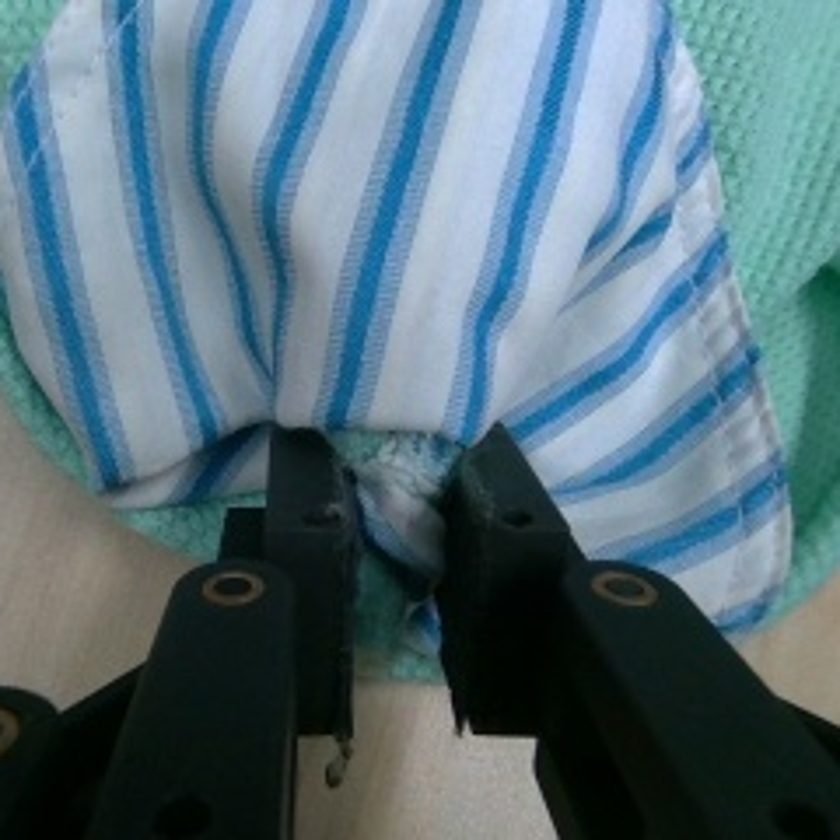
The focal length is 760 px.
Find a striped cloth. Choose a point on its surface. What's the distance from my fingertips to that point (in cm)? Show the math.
Where the fingertips would meet: pixel (384, 463), depth ≈ 11.2 cm
Striped cloth: pixel (348, 211), depth ≈ 7.8 cm
Ahead = object depth - fingertip depth = 7.8 - 11.2 = -3.4 cm
Right of the fingertips ≈ -0.7 cm
Down from the fingertips ≈ -2.8 cm
Distance = sqrt(ahead^2 + right^2 + down^2) = sqrt((-3.4)^2 + (-0.7)^2 + (-2.8)^2) = 4.5 cm
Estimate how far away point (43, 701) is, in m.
0.060
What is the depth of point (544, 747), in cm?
7.7
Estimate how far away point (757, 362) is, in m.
0.089
